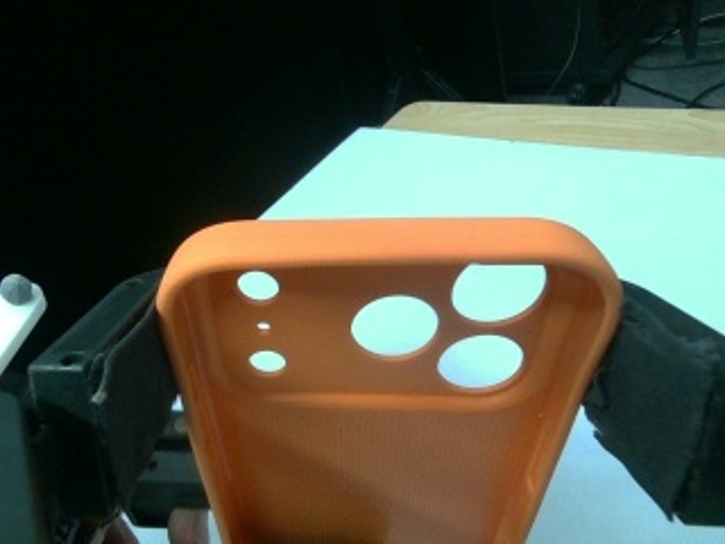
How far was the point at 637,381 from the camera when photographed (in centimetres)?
7.8

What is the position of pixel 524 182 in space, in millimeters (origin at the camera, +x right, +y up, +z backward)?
(135, 76, -427)

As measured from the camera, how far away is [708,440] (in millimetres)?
67

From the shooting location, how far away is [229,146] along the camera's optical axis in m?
1.116

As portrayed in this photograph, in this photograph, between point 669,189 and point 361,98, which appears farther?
point 361,98

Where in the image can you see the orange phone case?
(388,386)

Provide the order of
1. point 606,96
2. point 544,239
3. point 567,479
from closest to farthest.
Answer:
1. point 544,239
2. point 567,479
3. point 606,96

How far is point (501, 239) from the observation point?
7.4 centimetres

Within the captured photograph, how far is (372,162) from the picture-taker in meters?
0.531

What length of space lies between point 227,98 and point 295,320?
111.7cm

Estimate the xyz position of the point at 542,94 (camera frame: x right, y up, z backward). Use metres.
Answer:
(0.559, 0.557, -1.583)

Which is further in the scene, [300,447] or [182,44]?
[182,44]

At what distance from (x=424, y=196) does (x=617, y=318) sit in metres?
0.387

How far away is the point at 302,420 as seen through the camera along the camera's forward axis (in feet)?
0.324

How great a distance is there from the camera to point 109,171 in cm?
88.2

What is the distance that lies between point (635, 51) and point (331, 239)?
1937 millimetres

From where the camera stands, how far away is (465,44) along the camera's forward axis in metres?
1.435

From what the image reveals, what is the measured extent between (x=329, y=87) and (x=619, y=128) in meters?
1.031
